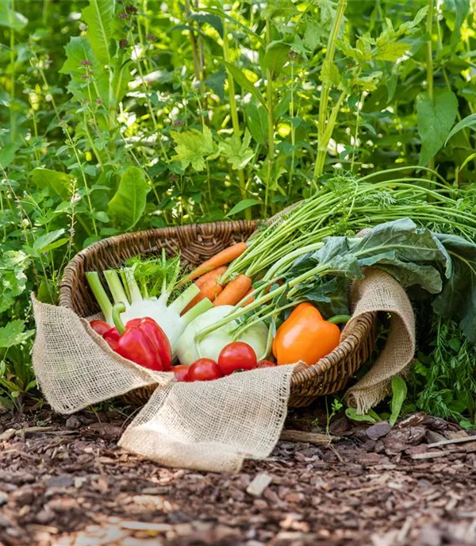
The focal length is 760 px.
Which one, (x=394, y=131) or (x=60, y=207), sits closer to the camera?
(x=60, y=207)

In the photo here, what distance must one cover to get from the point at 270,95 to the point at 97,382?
5.20 feet

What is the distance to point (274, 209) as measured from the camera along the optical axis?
3.63m

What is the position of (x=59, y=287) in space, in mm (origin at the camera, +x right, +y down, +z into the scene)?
(-742, 61, 3133)

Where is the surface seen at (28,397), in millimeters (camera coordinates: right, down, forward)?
(-823, 492, 2975)

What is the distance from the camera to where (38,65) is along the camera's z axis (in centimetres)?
375

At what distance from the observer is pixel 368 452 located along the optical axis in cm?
249

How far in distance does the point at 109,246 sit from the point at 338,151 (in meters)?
1.48

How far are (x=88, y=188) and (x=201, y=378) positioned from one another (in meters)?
1.20

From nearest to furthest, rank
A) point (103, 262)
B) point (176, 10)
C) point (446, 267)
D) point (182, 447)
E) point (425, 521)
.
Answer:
point (425, 521) < point (182, 447) < point (446, 267) < point (103, 262) < point (176, 10)

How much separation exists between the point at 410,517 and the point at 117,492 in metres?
0.78

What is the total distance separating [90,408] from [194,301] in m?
0.67

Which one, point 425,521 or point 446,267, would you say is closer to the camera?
point 425,521

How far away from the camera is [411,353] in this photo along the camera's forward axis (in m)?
2.67

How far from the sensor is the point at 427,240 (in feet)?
8.72

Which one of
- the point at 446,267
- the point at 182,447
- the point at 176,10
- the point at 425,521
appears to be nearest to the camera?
the point at 425,521

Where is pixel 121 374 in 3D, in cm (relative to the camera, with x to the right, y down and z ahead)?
(-39, 34, 252)

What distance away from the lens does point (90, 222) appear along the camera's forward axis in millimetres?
3564

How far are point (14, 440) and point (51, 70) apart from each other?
3.39m

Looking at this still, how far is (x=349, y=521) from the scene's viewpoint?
6.08 ft

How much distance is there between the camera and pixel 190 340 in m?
2.92

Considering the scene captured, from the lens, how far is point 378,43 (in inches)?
119

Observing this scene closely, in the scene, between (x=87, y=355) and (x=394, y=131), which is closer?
(x=87, y=355)
